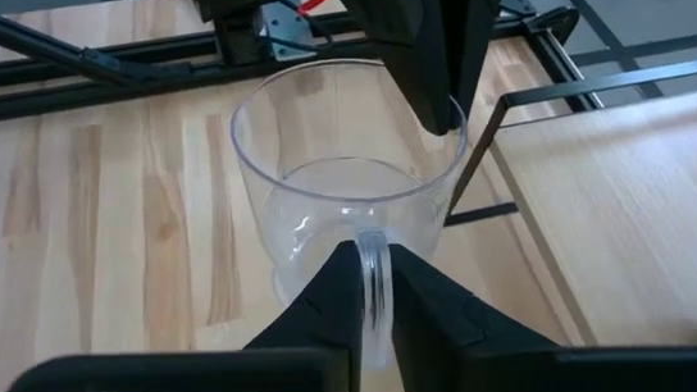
depth of the spot at pixel 601,210: 0.264 m.
farther object (the spot at pixel 314,124 | the spot at pixel 561,127): The spot at pixel 561,127.
the spot at pixel 395,149 distance from lens: 0.176 m.
which farther the spot at pixel 218,51 vs the spot at pixel 186,315: The spot at pixel 218,51.
3D distance between the spot at pixel 395,149 and the spot at pixel 561,127: 0.181 m.
